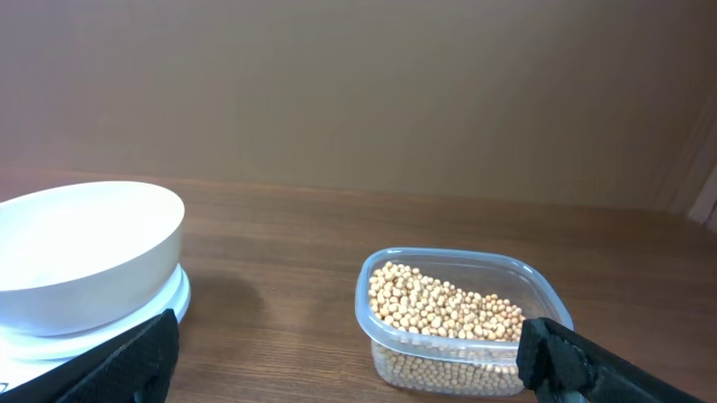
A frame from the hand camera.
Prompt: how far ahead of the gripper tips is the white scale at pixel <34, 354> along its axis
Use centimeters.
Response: About 11.7cm along the axis.

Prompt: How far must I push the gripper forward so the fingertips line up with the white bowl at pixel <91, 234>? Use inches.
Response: Close to 9.5in.

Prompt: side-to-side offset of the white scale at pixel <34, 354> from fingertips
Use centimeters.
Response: Roughly 23.2cm to the left.

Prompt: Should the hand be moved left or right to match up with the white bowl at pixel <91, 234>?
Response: Left for the white bowl at pixel <91, 234>.

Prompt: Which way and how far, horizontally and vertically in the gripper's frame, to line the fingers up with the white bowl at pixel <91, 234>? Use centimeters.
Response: It's 26.7cm to the left and 11.0cm down in the gripper's frame.

